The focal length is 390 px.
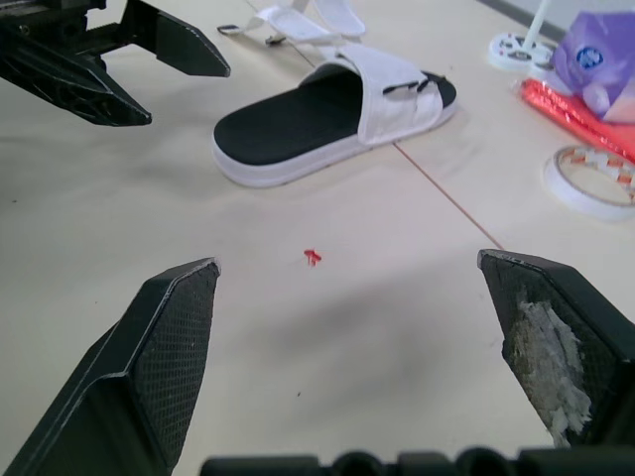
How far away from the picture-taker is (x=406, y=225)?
0.983 feet

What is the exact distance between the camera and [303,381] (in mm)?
207

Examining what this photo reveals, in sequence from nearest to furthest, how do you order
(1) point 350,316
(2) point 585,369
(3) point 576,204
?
1. (2) point 585,369
2. (1) point 350,316
3. (3) point 576,204

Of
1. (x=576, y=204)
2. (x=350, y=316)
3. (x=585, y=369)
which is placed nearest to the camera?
(x=585, y=369)

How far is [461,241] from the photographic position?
0.965ft

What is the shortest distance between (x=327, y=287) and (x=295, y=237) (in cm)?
4.8

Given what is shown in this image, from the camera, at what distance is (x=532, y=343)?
77mm

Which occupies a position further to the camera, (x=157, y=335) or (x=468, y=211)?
(x=468, y=211)

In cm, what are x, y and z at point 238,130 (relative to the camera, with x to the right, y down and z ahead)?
(-6.8, -9.2, 31.8)

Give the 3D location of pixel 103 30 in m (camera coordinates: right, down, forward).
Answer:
(-0.132, -0.129, 0.232)

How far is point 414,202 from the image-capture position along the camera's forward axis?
31.5 cm

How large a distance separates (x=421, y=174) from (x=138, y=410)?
313 millimetres

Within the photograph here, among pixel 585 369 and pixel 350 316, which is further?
pixel 350 316

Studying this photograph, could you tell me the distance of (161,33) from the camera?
232 mm

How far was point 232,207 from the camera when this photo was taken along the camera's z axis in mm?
293

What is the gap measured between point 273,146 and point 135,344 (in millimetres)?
264

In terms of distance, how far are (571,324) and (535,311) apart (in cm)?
1.0

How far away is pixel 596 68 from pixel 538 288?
412mm

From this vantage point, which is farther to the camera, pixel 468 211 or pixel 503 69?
pixel 503 69

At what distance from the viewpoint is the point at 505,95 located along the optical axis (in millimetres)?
427

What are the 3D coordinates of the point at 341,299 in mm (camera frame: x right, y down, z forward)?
(13, 37, 247)

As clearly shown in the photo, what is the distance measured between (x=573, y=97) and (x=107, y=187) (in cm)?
44.8

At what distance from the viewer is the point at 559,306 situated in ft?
0.23
